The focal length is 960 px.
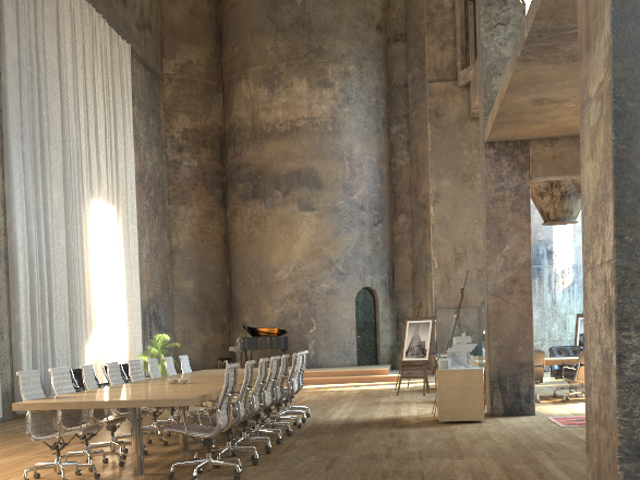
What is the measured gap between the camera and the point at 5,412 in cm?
1585

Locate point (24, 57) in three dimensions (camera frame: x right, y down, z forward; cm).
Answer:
(-530, -324, 1759)

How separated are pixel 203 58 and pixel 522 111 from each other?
18.8m

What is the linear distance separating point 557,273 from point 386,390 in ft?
27.5

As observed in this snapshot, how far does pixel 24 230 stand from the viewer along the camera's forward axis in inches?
665

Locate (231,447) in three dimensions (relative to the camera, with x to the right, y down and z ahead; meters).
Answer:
(-0.87, 2.05, 9.29)

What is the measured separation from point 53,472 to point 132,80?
17.7 metres

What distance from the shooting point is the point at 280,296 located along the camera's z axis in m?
27.6

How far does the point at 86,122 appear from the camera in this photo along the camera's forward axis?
68.7 feet

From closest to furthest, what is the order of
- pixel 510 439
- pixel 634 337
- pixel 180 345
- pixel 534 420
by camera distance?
pixel 634 337 → pixel 510 439 → pixel 534 420 → pixel 180 345

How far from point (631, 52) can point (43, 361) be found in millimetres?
13539

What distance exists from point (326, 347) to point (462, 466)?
18.8 m

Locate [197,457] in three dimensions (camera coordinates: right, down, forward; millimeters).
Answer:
(-1285, 2282, 9869)

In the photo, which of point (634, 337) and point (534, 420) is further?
point (534, 420)

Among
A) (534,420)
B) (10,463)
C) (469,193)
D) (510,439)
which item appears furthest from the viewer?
(469,193)

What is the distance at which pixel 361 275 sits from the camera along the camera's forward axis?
2794cm

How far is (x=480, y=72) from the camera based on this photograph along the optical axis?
14.4 m

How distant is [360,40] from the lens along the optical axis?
28.7 m

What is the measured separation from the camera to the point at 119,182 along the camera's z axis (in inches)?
898

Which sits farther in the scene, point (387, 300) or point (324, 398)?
point (387, 300)

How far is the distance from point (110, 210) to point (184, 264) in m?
6.50

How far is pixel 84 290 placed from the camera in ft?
65.0

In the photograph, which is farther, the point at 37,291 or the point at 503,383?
the point at 37,291
